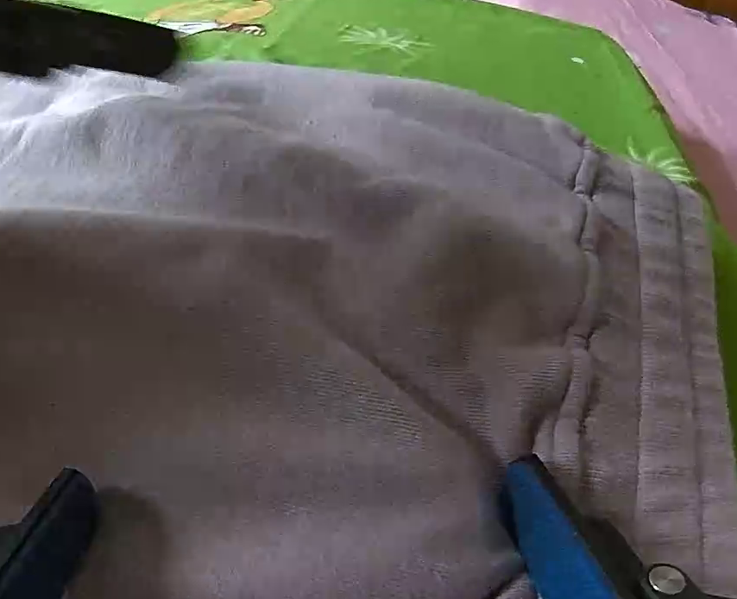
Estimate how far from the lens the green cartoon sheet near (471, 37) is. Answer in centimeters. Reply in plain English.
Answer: The distance between the lens and the green cartoon sheet near (471, 37) is 35 cm.
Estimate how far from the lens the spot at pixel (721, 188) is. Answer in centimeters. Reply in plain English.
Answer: The distance between the lens and the spot at pixel (721, 188) is 43 cm.
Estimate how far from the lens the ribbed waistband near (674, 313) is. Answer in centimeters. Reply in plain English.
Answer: The distance between the lens and the ribbed waistband near (674, 313) is 14 cm.
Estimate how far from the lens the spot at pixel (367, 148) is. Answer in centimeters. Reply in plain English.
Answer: The distance between the lens and the spot at pixel (367, 148) is 18 cm.
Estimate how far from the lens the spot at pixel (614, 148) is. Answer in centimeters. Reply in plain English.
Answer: The distance between the lens and the spot at pixel (614, 148) is 26 cm.
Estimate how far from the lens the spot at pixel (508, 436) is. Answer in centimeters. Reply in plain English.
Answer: The distance between the lens and the spot at pixel (508, 436) is 12 cm.
